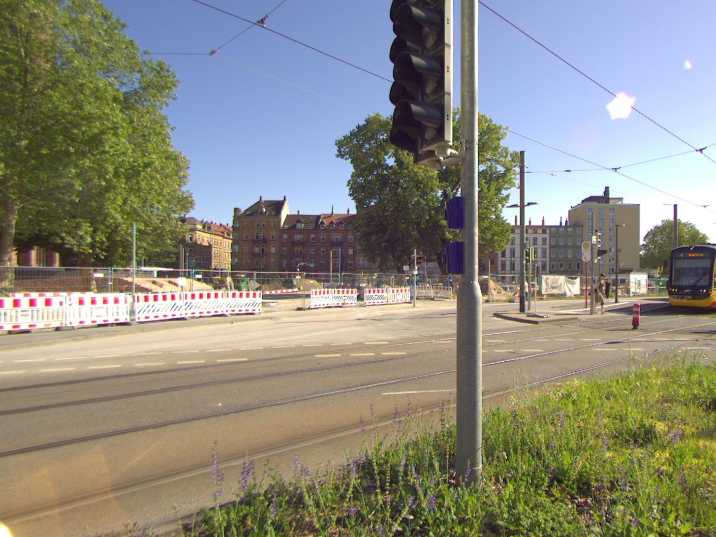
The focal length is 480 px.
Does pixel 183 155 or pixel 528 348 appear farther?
pixel 183 155

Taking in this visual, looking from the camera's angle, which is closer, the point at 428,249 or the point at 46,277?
the point at 428,249

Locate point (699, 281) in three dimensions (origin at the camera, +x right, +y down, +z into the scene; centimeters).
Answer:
(1721, 64, 2306)

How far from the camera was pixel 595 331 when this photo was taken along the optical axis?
13.4 metres

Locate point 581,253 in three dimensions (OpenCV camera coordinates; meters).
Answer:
(12.41, -0.82, 25.96)

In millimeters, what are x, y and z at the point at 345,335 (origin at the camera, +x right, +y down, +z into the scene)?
(-304, 1637, 12323)

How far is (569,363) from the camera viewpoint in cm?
837

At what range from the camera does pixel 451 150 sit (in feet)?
9.62

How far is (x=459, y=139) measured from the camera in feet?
9.70

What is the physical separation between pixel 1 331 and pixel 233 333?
6.99 meters

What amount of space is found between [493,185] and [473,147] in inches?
2148

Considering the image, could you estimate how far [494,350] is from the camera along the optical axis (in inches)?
390

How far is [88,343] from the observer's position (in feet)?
39.7

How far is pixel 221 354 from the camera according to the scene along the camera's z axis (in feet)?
31.3

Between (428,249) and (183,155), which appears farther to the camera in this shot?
(428,249)

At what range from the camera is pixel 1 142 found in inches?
989

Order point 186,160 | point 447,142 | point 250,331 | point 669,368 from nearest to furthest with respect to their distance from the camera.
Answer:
point 447,142 → point 669,368 → point 250,331 → point 186,160

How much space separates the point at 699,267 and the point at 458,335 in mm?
19390

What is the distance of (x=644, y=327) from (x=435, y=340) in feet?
25.0

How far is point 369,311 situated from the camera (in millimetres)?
22539

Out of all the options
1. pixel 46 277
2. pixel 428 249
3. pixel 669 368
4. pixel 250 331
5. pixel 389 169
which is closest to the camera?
pixel 669 368

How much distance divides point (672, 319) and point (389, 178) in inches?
1376

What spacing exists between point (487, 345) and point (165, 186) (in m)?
28.9
